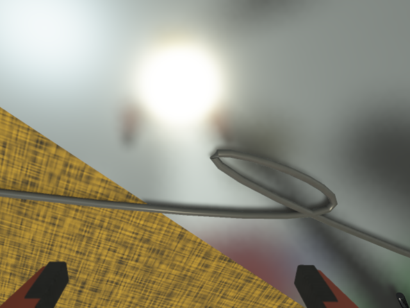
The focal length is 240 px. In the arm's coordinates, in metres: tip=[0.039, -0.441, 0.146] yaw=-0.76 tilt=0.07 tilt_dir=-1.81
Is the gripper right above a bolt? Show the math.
Bolt: at (402, 300)
Spot straight below the gripper: (178, 179)
Error right in the picture ≈ 0.204 m
Error up in the picture ≈ -0.118 m
Picture right, in the arm's axes = (cos(yaw), sin(yaw)) = (cos(-0.76), sin(-0.76)) = (0.725, -0.689)
Picture up, in the arm's axes = (-sin(yaw), cos(yaw)) = (0.689, 0.725)
Move = error right * picture right + error up * picture up = 0.204 * (0.725, -0.689) + (-0.118) * (0.689, 0.725) = (0.067, -0.226) m
New position = tip + move = (0.039, -0.441) + (0.067, -0.226) = (0.106, -0.667) m
Length of the move = sqrt(0.067^2 + (-0.226)^2) = 0.236 m
Lined up (within 0.02 m)? 0.236 >= 0.02, so no
